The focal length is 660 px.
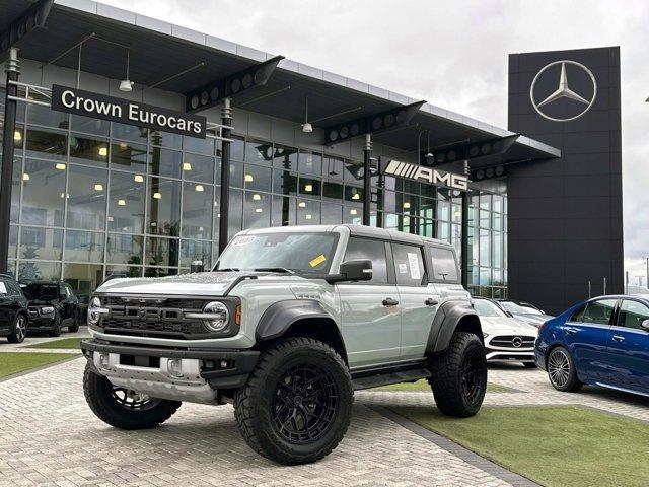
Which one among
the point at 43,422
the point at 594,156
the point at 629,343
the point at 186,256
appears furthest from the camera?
the point at 594,156

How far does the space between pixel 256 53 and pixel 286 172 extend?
8.15 meters

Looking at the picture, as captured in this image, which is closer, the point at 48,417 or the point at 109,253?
the point at 48,417

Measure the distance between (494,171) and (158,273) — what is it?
860 inches

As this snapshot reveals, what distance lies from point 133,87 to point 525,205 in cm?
2306

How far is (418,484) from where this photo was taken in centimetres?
493

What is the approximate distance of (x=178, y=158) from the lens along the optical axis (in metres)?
26.2

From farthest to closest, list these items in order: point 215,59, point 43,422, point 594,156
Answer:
point 594,156, point 215,59, point 43,422

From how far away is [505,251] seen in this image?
41.6 metres

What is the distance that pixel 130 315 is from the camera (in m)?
5.55

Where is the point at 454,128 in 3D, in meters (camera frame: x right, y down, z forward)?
(6.03, -5.33, 30.53)

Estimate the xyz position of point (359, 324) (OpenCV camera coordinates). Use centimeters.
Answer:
(33, 76, 625)

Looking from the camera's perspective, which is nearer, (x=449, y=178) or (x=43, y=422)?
(x=43, y=422)

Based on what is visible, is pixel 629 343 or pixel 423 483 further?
pixel 629 343

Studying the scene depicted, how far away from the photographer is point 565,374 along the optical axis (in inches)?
400

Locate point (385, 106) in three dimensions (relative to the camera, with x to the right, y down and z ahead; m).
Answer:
(2.51, -5.63, 27.02)

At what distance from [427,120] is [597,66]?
14.2 m

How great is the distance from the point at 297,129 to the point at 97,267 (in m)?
11.0

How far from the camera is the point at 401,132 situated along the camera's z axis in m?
31.4

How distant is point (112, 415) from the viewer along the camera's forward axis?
641 cm

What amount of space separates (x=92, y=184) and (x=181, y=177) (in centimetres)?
355

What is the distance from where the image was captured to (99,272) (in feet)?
78.5

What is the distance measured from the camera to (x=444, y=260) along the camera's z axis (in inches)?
318
